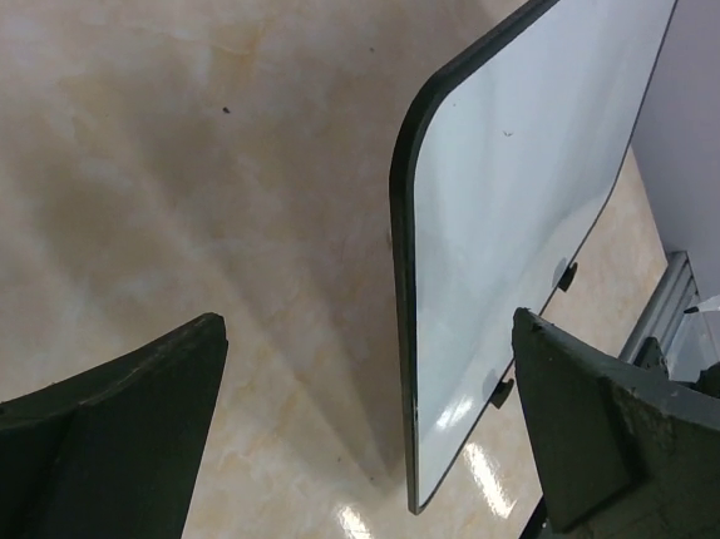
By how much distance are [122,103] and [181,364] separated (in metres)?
0.19

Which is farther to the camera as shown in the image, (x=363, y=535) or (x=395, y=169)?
(x=363, y=535)

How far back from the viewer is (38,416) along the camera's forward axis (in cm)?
7.3

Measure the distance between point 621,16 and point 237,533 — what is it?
0.35 m

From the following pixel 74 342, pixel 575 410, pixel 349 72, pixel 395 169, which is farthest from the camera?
pixel 349 72

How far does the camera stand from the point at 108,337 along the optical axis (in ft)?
0.78

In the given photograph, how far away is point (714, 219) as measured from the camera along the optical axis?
72.9 centimetres

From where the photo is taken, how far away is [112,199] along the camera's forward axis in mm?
243

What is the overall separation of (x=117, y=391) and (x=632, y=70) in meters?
0.40

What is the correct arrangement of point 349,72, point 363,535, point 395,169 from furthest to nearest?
point 349,72 > point 363,535 > point 395,169

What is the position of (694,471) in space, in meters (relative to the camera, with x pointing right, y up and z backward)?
(0.049, -0.029, -0.070)

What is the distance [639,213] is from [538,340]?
25.90 inches

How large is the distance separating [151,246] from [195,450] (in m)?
0.16

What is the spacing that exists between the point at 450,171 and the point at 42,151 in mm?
192

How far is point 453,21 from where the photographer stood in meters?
0.43

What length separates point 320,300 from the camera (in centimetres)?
32.0

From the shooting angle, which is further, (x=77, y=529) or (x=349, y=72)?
(x=349, y=72)

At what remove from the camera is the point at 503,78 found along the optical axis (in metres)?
0.16

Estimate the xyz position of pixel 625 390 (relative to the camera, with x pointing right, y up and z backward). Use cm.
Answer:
(4.8, -2.2, -8.8)

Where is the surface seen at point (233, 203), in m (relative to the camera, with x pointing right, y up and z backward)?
(-0.074, 0.039, -0.286)

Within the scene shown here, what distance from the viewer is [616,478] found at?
0.09 m

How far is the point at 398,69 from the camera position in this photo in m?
0.38

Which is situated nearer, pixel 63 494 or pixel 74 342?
pixel 63 494
